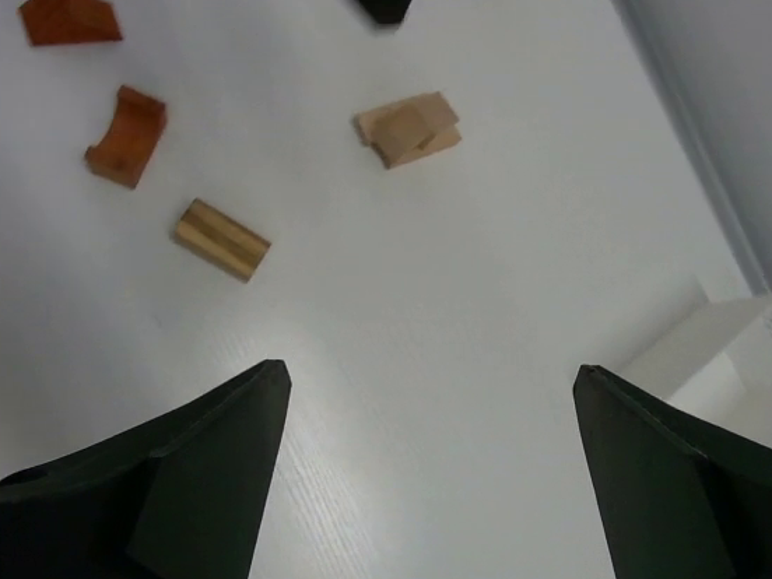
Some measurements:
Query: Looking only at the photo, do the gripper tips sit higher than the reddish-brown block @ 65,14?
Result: no
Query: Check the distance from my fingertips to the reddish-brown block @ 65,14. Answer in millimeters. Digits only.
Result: 394
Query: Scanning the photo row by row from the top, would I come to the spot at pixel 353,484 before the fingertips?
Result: no
